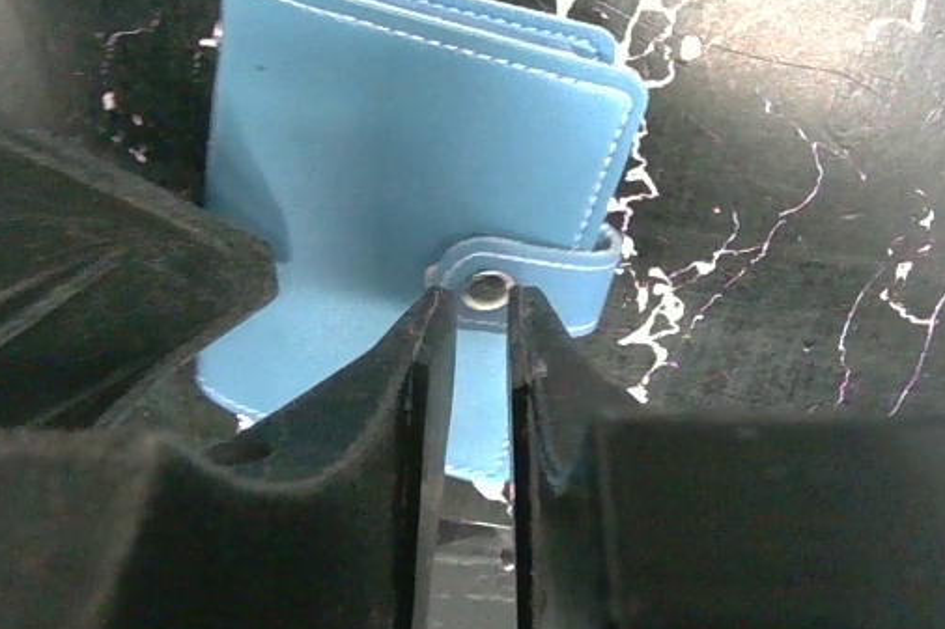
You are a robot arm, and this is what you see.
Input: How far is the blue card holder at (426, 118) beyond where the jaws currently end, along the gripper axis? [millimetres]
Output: 25 mm
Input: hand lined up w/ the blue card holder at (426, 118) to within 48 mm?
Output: yes
